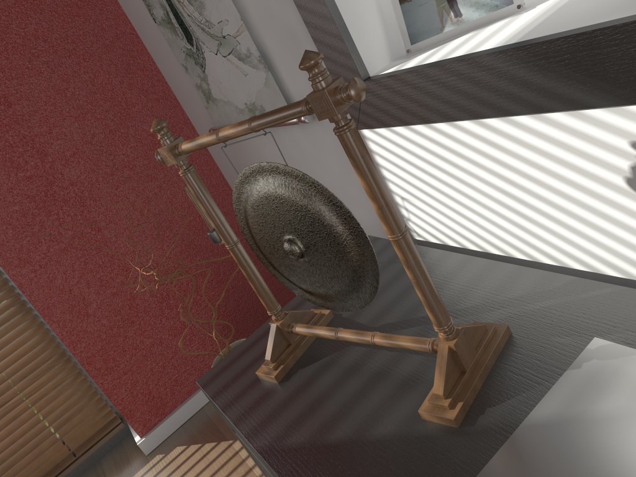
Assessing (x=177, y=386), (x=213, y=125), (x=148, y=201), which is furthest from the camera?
(x=177, y=386)

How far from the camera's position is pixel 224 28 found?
4.47ft

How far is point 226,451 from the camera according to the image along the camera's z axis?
1.93m

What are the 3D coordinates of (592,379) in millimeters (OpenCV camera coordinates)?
(341, 175, 683)

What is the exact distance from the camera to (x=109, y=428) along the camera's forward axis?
7.37ft

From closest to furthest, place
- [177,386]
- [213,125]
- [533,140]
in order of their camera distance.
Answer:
[533,140], [213,125], [177,386]

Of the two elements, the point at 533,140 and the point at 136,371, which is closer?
the point at 533,140

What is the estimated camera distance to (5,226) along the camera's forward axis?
1835mm

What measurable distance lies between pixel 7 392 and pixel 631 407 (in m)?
2.13

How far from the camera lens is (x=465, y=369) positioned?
0.77 m

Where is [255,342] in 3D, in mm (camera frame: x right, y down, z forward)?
(-133, 222, 1176)

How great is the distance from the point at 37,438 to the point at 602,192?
2171mm

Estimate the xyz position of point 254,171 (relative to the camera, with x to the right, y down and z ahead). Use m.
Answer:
(-0.09, -0.10, 0.81)

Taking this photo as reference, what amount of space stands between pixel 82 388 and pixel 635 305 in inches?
80.1

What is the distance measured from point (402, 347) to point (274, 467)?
265mm

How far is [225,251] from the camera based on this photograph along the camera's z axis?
2.23 meters

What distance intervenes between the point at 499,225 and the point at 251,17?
0.73 meters

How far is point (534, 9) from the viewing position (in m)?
0.85

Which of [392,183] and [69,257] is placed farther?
[69,257]

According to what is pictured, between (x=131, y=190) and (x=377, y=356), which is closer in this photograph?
(x=377, y=356)

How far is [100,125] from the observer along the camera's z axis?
1942mm

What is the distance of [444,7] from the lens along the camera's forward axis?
36.9 inches

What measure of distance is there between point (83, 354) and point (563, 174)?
69.7 inches
